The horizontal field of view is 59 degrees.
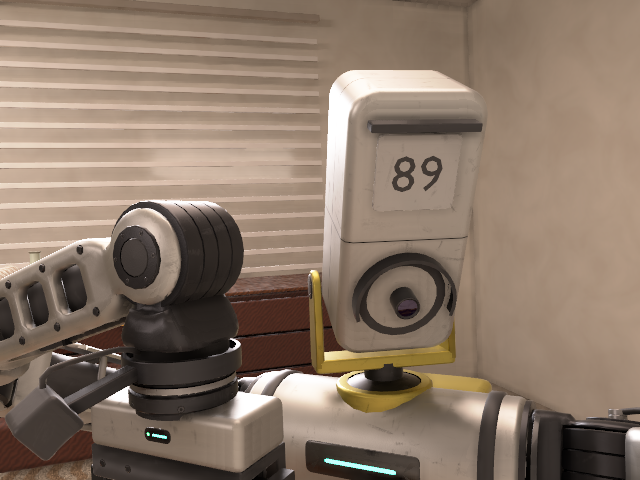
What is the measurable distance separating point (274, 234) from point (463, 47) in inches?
85.84

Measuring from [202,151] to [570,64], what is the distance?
8.041 feet

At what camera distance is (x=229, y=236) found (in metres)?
0.333

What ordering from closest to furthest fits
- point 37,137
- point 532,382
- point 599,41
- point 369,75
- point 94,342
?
point 369,75 < point 94,342 < point 599,41 < point 37,137 < point 532,382

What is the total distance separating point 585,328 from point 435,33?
2484 mm

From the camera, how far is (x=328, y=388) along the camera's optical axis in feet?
1.974

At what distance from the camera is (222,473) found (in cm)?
30.0

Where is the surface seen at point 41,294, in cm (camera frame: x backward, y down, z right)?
(-37.1, 3.6, -18.3)

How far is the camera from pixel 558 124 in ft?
11.900

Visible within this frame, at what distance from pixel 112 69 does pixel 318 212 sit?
165.1 cm

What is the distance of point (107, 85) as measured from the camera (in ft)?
11.776

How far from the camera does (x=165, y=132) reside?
382.3 centimetres

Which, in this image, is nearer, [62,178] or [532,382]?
[62,178]

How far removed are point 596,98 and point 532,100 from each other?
0.569 m

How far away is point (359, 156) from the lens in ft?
1.505

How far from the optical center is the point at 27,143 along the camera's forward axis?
345.6 cm

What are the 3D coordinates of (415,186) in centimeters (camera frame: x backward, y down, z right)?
(-47.7, -4.5, 8.1)

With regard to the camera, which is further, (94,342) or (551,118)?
(551,118)

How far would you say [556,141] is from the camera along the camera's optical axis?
11.981 feet

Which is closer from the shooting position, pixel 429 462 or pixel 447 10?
pixel 429 462

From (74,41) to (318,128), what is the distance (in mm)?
1692

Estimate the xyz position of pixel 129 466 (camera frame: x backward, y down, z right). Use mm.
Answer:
(-331, 133, -112)

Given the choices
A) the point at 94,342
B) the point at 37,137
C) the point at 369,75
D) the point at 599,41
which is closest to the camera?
the point at 369,75
